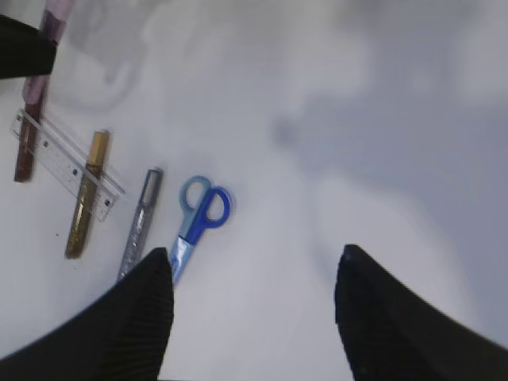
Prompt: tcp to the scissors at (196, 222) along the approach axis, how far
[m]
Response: 0.197 m

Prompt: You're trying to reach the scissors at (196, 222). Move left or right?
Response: left

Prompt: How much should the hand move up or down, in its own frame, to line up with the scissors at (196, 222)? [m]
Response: down 0.107 m

